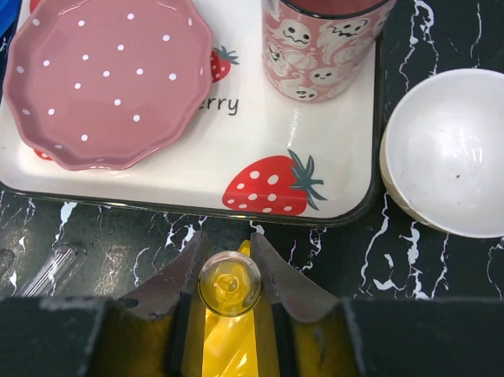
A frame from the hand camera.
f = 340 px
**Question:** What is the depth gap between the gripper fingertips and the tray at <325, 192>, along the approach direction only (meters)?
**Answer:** 0.107 m

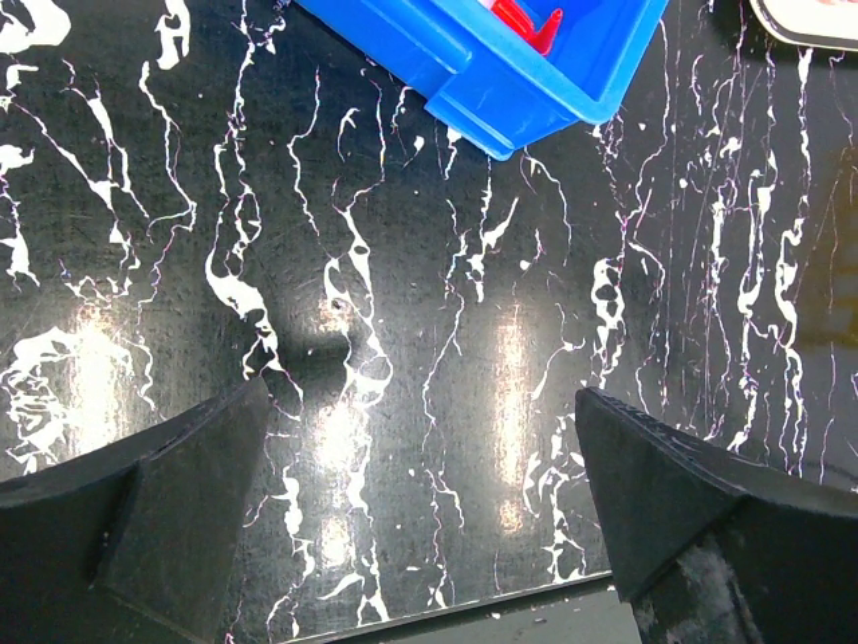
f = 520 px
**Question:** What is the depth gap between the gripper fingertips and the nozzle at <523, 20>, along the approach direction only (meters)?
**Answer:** 0.192 m

